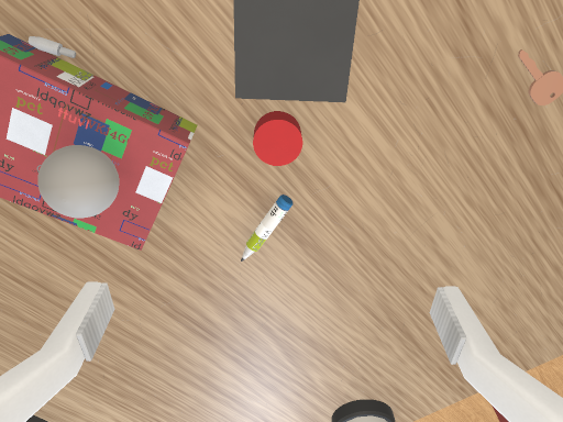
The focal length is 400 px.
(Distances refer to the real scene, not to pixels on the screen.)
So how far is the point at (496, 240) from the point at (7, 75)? around 45.3 centimetres
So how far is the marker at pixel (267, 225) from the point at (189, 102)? around 13.2 centimetres
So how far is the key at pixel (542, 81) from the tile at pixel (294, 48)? around 20.4 centimetres
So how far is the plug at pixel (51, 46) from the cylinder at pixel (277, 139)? around 18.2 centimetres
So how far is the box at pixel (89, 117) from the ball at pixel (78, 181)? around 5.6 centimetres
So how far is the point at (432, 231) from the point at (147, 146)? around 28.4 centimetres
